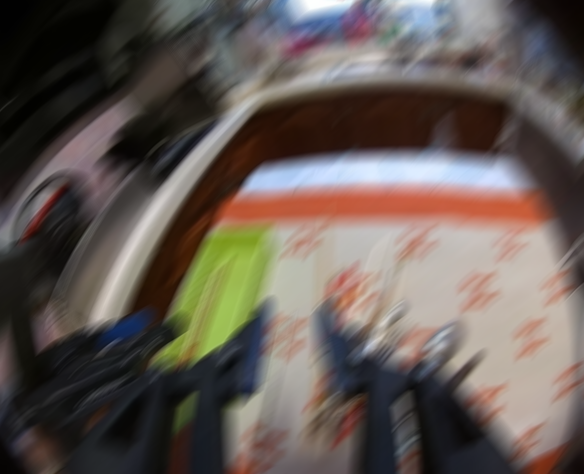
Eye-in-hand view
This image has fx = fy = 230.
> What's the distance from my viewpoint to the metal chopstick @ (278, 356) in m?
The depth is 0.257 m.
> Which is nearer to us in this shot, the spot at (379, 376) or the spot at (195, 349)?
The spot at (379, 376) is closer.
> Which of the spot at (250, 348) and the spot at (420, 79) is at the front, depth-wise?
The spot at (250, 348) is closest.
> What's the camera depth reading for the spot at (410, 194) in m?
Somewhere near 0.341 m.
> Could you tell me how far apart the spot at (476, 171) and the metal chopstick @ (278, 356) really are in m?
Just about 0.511 m.
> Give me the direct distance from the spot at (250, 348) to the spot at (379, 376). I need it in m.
I get 0.057 m.
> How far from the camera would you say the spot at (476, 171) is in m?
Looks like 0.330 m.
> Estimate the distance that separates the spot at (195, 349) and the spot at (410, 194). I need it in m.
~0.434 m
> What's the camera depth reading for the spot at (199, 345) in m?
I'd estimate 0.295 m.
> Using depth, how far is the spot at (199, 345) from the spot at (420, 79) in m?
About 1.002 m.
